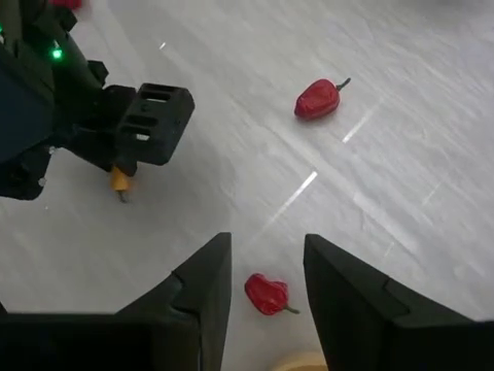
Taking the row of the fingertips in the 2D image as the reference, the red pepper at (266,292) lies below it.
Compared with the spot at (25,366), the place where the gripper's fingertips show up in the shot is higher.
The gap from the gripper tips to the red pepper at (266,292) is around 0.159 metres.
